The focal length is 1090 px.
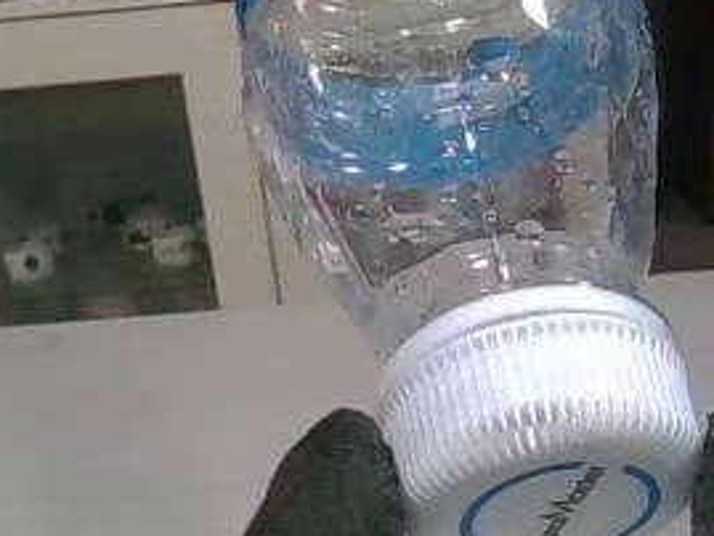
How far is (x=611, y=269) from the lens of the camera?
112 millimetres

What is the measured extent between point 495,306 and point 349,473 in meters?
0.023

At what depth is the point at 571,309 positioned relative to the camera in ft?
0.321

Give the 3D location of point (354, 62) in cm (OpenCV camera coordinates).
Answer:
(0.0, -2.3, 12.5)

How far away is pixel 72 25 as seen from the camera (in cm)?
100.5

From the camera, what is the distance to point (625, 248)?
11.9cm

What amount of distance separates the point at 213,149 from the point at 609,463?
37.84 inches

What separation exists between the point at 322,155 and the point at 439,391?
0.129 feet

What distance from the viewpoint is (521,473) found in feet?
0.299

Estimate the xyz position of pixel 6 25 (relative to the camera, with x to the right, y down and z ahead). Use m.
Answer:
(-0.305, -0.209, 1.006)

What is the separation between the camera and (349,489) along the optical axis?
0.275 feet

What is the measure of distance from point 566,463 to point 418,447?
14 mm

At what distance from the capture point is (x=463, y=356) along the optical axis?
9.7 cm

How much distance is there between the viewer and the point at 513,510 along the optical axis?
97mm

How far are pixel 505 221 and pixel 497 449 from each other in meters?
0.032

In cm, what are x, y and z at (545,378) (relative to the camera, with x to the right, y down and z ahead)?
(1.6, 1.0, 9.1)

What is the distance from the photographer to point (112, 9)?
1.002m
